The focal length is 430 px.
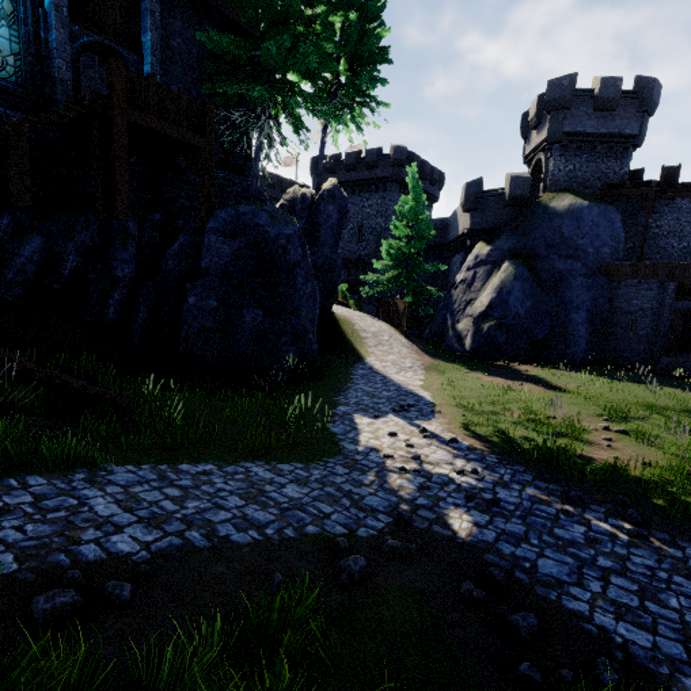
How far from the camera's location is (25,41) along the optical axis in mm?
13051

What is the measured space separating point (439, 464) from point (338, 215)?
51.7 ft

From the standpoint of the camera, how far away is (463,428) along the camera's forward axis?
1182 centimetres

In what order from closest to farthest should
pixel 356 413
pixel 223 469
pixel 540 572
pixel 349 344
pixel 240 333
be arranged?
1. pixel 540 572
2. pixel 223 469
3. pixel 356 413
4. pixel 240 333
5. pixel 349 344

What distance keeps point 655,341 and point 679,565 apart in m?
22.4

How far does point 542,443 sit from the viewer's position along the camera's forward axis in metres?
10.9

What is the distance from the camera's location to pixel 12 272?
448 inches

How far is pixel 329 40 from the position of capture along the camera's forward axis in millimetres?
19276

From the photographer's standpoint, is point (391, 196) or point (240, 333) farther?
point (391, 196)

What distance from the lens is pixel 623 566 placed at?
5.81 meters

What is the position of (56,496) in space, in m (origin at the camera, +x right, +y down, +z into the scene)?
(-3.64, 1.91, 5.37)

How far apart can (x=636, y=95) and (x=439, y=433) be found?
29301mm

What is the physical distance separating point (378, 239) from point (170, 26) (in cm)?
3082

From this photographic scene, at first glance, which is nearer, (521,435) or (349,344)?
(521,435)

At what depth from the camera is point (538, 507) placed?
744 centimetres

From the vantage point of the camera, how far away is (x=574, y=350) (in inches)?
967

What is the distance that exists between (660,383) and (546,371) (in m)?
4.77

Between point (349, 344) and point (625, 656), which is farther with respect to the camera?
point (349, 344)

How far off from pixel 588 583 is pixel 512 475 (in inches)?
132

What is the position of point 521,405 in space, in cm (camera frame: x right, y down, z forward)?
(609, 210, 1487)

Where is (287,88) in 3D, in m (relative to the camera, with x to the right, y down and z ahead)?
(-2.29, -9.97, 17.71)

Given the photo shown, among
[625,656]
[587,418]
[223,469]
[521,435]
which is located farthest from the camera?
[587,418]

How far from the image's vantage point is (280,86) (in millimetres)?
16663
